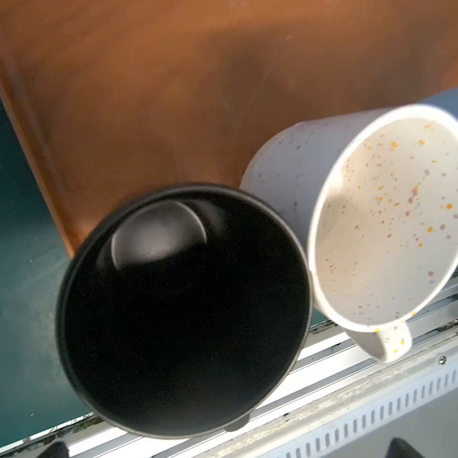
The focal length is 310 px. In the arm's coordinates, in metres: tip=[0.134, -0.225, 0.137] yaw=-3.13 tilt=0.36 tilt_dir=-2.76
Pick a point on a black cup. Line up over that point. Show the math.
Black cup: at (181, 288)
Where the gripper would land: (161, 293)
Error right in the picture ≈ 0.013 m
Error up in the picture ≈ 0.002 m
Picture right, in the arm's axes = (cos(yaw), sin(yaw)) = (cos(-3.13), sin(-3.13)) = (-1.000, -0.012)
Picture up, in the arm's axes = (-sin(yaw), cos(yaw)) = (0.012, -1.000)
Move = error right · picture right + error up · picture up = 0.013 · (-1.000, -0.012) + 0.002 · (0.012, -1.000) = (-0.013, -0.002) m
Goal = tip + move = (0.134, -0.225) + (-0.013, -0.002) = (0.121, -0.227) m
Length of the move = √((-0.013)² + (-0.002)²) = 0.013 m
Lined up before moving (within 0.02 m)? 0.013 < 0.02, so yes
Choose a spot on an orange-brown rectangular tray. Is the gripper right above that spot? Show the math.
Orange-brown rectangular tray: at (153, 66)
Where the gripper would land: (161, 293)
Error right in the picture ≈ 0.004 m
Error up in the picture ≈ 0.120 m
Picture right, in the arm's axes = (cos(yaw), sin(yaw)) = (cos(-3.13), sin(-3.13)) = (-1.000, -0.012)
Picture up, in the arm's axes = (-sin(yaw), cos(yaw)) = (0.012, -1.000)
Move = error right · picture right + error up · picture up = 0.004 · (-1.000, -0.012) + 0.120 · (0.012, -1.000) = (-0.003, -0.120) m
Goal = tip + move = (0.134, -0.225) + (-0.003, -0.120) = (0.131, -0.345) m
Length of the move = √((-0.003)² + (-0.120)²) = 0.120 m
Lined up (within 0.02 m)? 0.120 ≥ 0.02, so no
